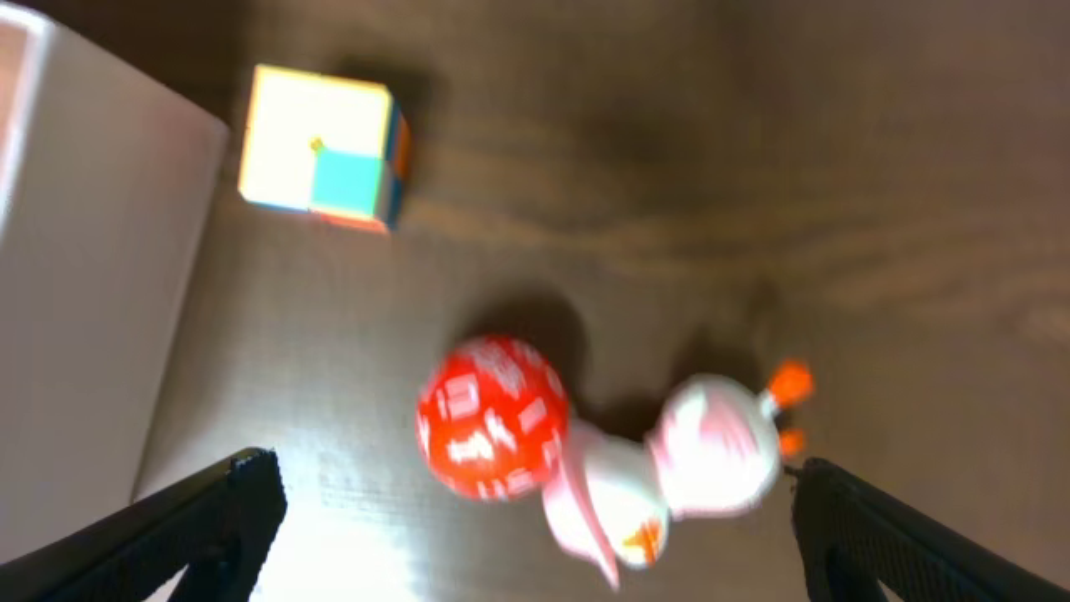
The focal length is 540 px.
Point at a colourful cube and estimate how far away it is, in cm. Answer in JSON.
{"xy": [325, 156], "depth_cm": 20.3}
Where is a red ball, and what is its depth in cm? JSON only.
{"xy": [492, 412], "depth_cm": 19.8}
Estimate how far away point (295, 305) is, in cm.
25.2
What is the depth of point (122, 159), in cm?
18.6
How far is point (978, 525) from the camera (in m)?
0.285
